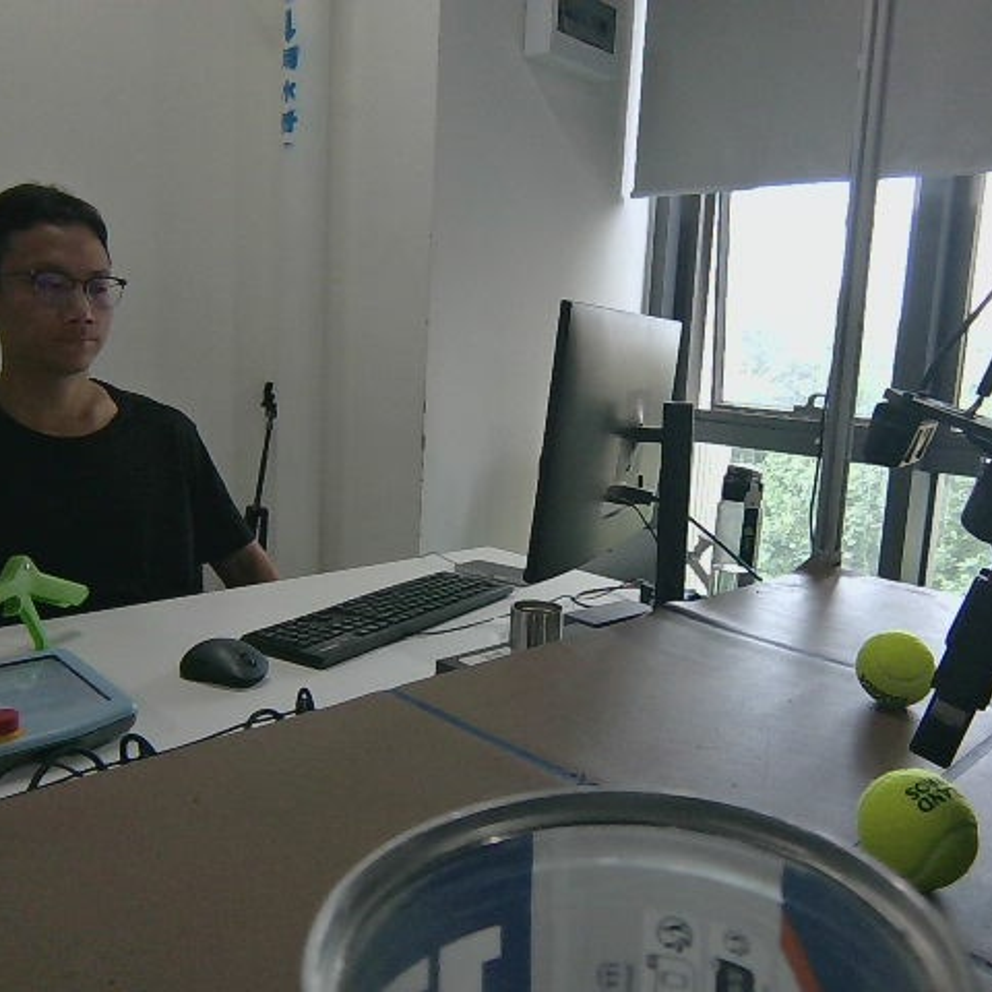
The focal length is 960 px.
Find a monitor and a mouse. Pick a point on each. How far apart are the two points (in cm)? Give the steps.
Monitor: at (614, 356), depth ≈ 117.7 cm
Mouse: at (228, 662), depth ≈ 110.0 cm
Gap in the image plane ≈ 57.5 cm
Depth gap = 117.7 - 110.0 = 7.7 cm
Distance = √(gap in the image plane² + depth gap²) = √(57.5² + 7.7²) = 58.0 cm
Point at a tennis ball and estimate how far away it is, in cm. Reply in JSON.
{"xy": [918, 825], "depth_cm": 53.9}
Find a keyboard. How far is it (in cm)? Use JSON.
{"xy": [321, 639], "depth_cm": 121.0}
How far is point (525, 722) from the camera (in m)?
0.774
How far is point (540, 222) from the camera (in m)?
2.676
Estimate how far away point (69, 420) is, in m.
1.452
